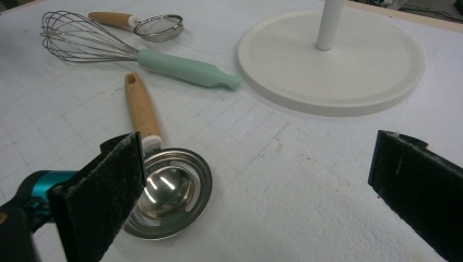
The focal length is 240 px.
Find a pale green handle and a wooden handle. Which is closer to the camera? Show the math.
Pale green handle: pixel (193, 71), depth ≈ 25.8 cm
Wooden handle: pixel (145, 123), depth ≈ 20.8 cm
Compare the depths: 20.8 < 25.8
Answer: wooden handle
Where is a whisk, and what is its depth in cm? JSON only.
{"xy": [79, 42], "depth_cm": 36.7}
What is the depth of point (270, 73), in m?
0.253
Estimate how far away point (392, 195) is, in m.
0.079
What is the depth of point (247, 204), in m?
0.174
